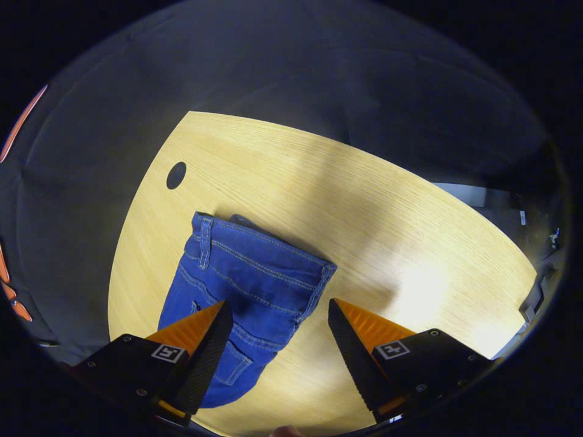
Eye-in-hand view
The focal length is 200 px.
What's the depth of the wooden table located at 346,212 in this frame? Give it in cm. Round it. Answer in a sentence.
The distance from the camera to the wooden table located at 346,212 is 18 centimetres.
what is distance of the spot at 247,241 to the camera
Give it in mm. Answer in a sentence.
From the lens, the spot at 247,241 is about 180 millimetres away.
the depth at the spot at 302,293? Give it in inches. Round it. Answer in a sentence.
Relative to the camera, the spot at 302,293 sits at a depth of 6 inches.
